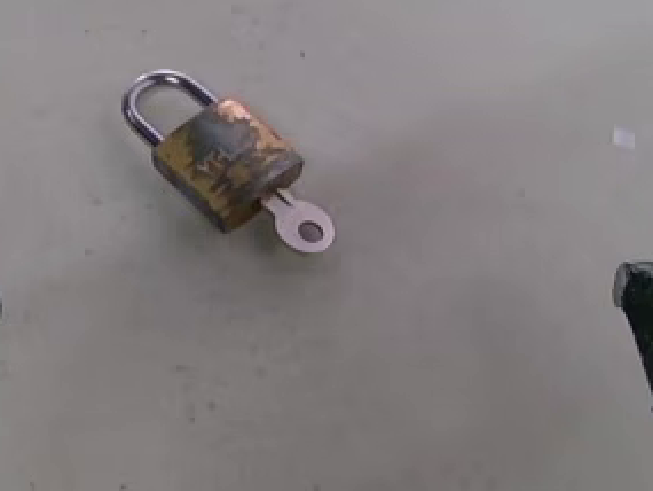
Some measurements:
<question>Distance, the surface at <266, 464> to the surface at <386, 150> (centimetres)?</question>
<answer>I get 7.6 cm.</answer>
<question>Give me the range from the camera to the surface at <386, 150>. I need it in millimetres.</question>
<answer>Estimated at 202 mm.</answer>
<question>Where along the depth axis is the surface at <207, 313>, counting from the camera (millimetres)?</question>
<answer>It's about 177 mm away.</answer>
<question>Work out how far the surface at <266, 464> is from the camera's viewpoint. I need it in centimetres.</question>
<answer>I'd estimate 16.2 cm.</answer>
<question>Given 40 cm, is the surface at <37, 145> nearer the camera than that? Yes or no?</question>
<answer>Yes</answer>
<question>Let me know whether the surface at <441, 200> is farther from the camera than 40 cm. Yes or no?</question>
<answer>No</answer>
